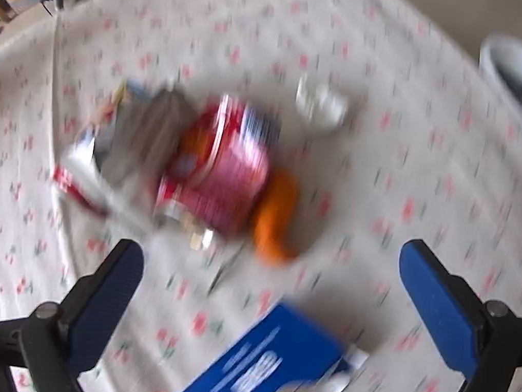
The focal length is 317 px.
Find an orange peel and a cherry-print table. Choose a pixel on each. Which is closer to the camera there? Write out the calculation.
Orange peel: pixel (278, 217), depth ~ 17.8 cm
Cherry-print table: pixel (411, 48), depth ~ 28.4 cm
Compare the depths: 17.8 < 28.4
Closer to the camera: orange peel
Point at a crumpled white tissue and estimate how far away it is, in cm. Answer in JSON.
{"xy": [322, 102], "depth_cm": 22.6}
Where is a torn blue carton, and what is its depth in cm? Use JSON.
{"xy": [258, 377], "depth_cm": 13.8}
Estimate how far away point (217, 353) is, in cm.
16.2
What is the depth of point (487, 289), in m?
0.174
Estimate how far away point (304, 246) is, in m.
0.195
